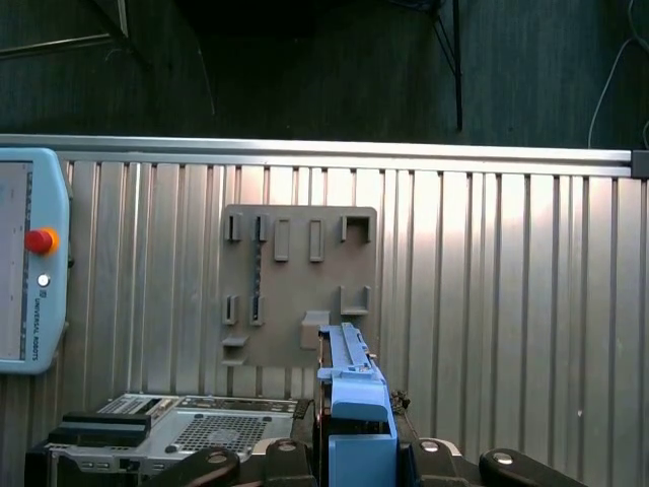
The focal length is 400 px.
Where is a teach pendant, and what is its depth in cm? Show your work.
Location: (31, 265)
Edge pixels: (34, 148), (34, 373)
Span in pixels = 373 - 148 = 225 px
Actual span: about 29.0 cm
Distance from the camera = focal length * actual span / span in pixels = 400 * 29.0 / 225 = 51.6 cm
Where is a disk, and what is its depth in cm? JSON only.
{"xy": [353, 392], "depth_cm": 12.8}
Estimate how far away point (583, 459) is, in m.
0.533
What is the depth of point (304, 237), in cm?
53.6
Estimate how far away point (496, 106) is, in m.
1.356
